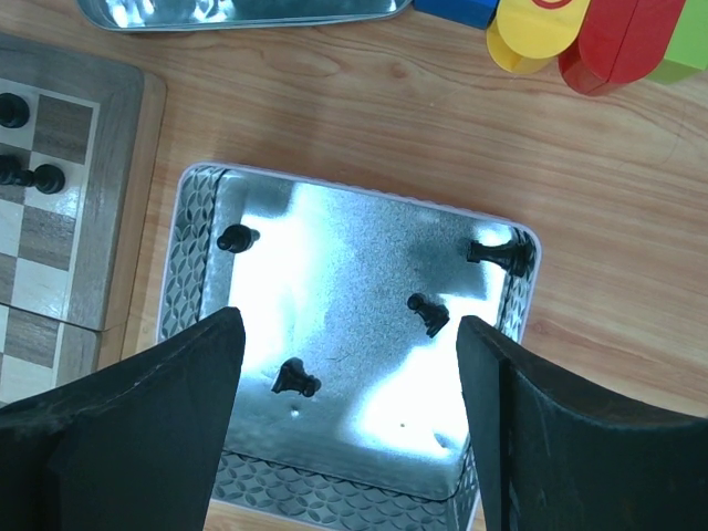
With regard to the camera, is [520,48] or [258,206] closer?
[520,48]

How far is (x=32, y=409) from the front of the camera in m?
0.08

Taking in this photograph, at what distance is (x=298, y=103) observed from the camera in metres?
0.26

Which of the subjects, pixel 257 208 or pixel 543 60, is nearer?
pixel 543 60

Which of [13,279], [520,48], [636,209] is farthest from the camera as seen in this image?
[13,279]

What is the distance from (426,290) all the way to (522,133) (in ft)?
0.32

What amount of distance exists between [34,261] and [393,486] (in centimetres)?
24.1

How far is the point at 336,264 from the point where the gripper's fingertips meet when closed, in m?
0.12

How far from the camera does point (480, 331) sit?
4.75 inches

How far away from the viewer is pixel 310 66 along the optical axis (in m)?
0.26

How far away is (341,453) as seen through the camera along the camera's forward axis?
0.28 m

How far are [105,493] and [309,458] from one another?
228 millimetres

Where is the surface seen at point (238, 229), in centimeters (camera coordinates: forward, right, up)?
(26.4, -6.4, 2.0)

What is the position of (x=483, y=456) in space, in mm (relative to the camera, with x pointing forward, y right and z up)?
(114, 32, -46)

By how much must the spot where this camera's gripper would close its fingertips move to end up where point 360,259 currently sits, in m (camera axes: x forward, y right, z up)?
(0.116, 0.005, 0.021)

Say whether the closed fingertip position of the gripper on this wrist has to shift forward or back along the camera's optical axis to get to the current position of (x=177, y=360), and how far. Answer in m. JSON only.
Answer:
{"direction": "back", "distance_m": 0.047}

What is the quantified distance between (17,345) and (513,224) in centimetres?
27.9

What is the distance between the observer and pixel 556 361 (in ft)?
0.86

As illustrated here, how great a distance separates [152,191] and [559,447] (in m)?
0.26

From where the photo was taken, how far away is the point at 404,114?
0.831ft

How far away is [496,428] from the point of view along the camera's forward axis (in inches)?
4.04

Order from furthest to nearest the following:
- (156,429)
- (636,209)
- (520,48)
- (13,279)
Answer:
(13,279) > (636,209) > (520,48) > (156,429)

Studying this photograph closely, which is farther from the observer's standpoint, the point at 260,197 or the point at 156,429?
the point at 260,197

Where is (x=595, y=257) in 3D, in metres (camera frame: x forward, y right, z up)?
(0.252, 0.131, 0.005)

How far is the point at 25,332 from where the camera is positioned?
10.71 inches

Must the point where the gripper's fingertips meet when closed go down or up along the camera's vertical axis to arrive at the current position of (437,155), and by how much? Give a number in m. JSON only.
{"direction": "up", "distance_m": 0.076}

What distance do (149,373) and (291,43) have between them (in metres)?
0.21
